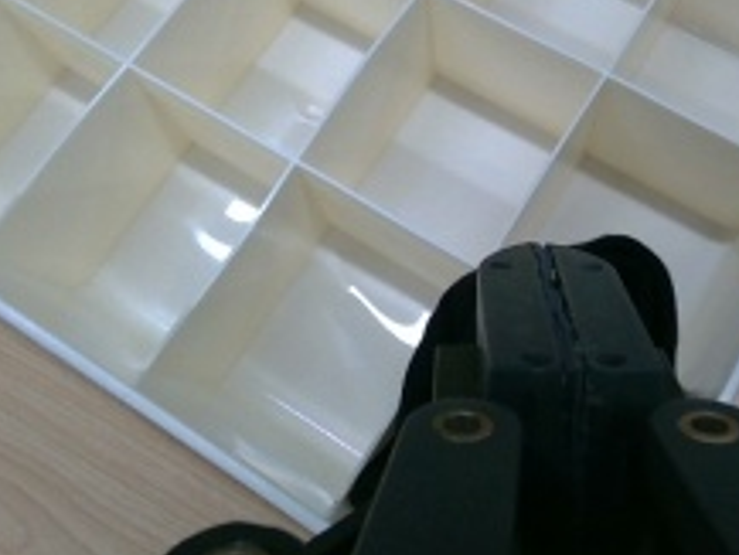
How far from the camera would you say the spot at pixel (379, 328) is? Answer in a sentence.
The spot at pixel (379, 328) is at a depth of 9.0 inches.
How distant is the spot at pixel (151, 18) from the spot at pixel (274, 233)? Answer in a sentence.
Measured in 3D, the distance from the spot at pixel (274, 233) to the spot at pixel (151, 18) is 4.6 inches.
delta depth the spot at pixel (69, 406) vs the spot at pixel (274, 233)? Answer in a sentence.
How much farther the spot at pixel (69, 406) is than the spot at pixel (274, 233) from the camera: 1.4 inches.
